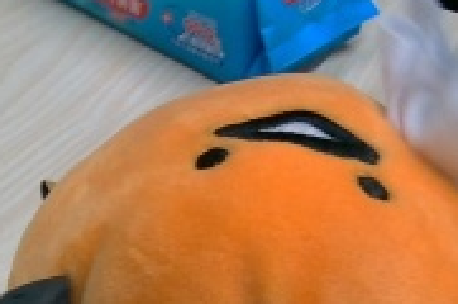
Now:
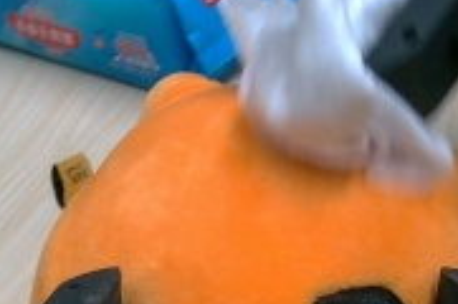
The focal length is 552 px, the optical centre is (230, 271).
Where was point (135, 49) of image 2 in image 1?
[203, 31]
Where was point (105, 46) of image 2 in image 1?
[172, 22]
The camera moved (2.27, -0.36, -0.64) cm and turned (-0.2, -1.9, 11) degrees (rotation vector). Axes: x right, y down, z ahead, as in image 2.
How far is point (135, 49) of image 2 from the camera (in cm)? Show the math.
Match in image 1: (203, 31)
Lens distortion: small
Without the rotation = (203, 31) rotated by (0.2, 1.9, -11) degrees = (176, 37)
Shift in x = 176 - 135 = 41 px
Pixels from centre = 176 - 230 = -54 px
Depth = (focal length * move right - pixels from centre * move ahead) / shift = (552 * 2.27 - (-54) * (-0.64)) / 41 = (1253.04 - 34.56) / 41 = 1218.48 / 41 = 29.7 cm
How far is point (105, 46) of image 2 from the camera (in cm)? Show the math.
Match in image 1: (172, 22)
Lens distortion: small
Without the rotation = (172, 22) rotated by (0.2, 1.9, -11) degrees = (144, 35)
Shift in x = 144 - 105 = 39 px
Pixels from centre = 144 - 230 = -86 px
Depth = (focal length * move right - pixels from centre * move ahead) / shift = (552 * 2.27 - (-86) * (-0.64)) / 39 = (1253.04 - 55.04) / 39 = 1198 / 39 = 30.7 cm
